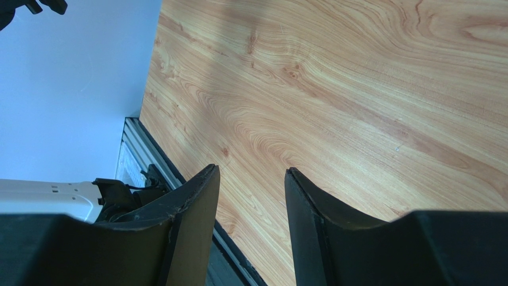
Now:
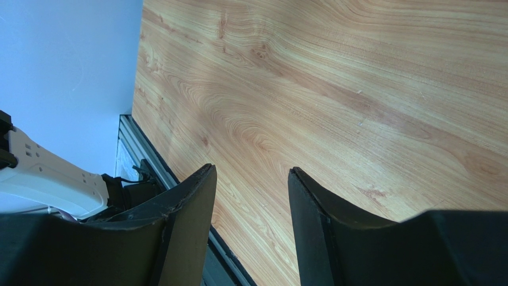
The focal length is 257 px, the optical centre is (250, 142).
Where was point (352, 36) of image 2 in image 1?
[393, 67]
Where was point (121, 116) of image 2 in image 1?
[127, 118]
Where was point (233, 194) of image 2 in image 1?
[254, 206]
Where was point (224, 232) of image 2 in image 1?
[242, 242]
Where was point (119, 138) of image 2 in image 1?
[123, 140]
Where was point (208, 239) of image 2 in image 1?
[221, 246]
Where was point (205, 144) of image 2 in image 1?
[225, 155]
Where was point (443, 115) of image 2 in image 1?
[483, 148]
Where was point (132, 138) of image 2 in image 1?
[138, 142]
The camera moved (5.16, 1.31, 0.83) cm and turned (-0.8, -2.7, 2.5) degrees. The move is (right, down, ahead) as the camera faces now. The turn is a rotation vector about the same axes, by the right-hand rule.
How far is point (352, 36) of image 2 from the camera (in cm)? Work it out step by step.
Same point in image 1: (393, 67)
Lens distortion: small
With the camera's turn undone = (393, 67) rotated by (0.8, 2.7, -2.5) degrees = (406, 54)
Shift in x = 406 - 352 = 54 px
Pixels from centre = 406 - 250 = 156 px
Depth = (focal length · move right - pixels from centre · move ahead) / shift = (257 · 5.16 - 156 · 0.83) / 54 = (1326.12 - 129.48) / 54 = 1196.64 / 54 = 22.2 cm
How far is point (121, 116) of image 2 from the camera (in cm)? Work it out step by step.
Same point in image 1: (127, 118)
Lens distortion: small
With the camera's turn undone = (127, 118) rotated by (0.8, 2.7, -2.5) degrees = (140, 120)
Shift in x = 140 - 121 = 19 px
Pixels from centre = 140 - 250 = -110 px
Depth = (focal length · move right - pixels from centre · move ahead) / shift = (257 · 5.16 - (-110) · 0.83) / 19 = (1326.12 - (-91.3)) / 19 = 1417.42 / 19 = 74.6 cm
